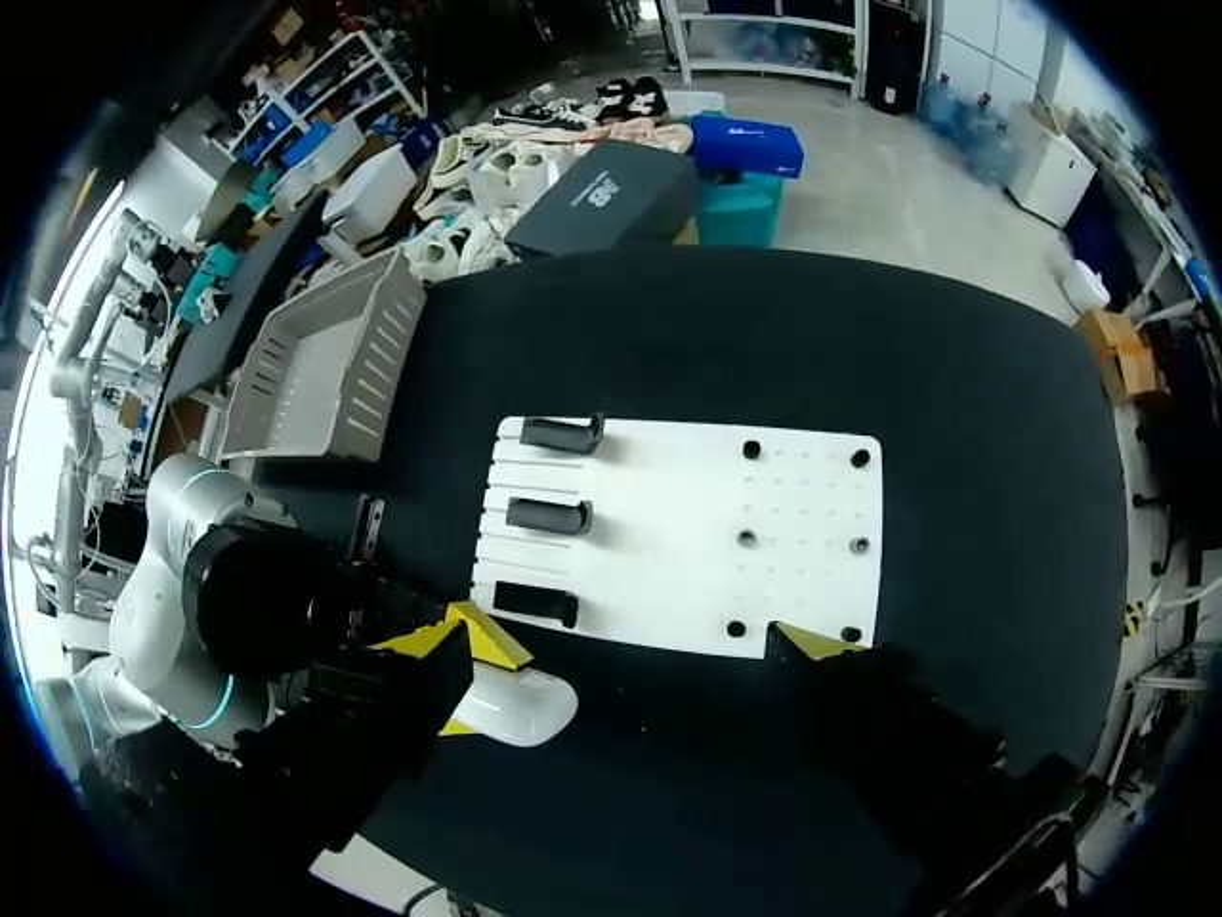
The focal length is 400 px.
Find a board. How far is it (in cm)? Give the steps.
Pixel: (688, 543)
Opposite edges: (670, 651), (687, 422)
Span in pixels = sqrt((687 - 670)**2 + (651 - 422)**2) = 230 px
Actual span ~ 16.1 cm
Depth = focal length * actual span / span in pixels = 400 * 16.1 / 230 = 28.0 cm
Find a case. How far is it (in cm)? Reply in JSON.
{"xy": [516, 703], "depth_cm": 12.4}
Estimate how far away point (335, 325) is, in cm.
46.0
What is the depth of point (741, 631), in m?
0.24
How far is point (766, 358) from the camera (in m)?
0.29
